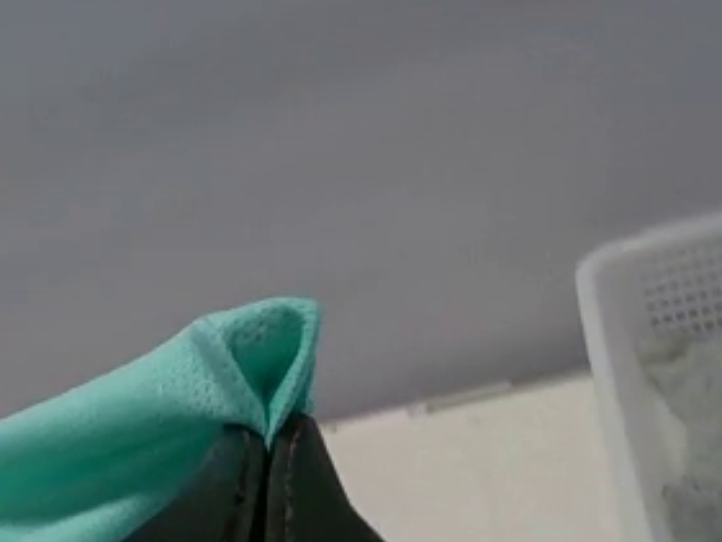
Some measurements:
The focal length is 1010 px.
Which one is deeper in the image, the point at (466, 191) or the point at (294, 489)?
the point at (466, 191)
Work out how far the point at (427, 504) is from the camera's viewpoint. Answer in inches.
32.2 in
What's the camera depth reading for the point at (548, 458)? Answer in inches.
32.1 in
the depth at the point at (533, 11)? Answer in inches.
28.7 in
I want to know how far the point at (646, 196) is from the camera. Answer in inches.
32.0 in
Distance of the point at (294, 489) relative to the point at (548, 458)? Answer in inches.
29.0 in
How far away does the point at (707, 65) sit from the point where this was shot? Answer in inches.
29.4 in
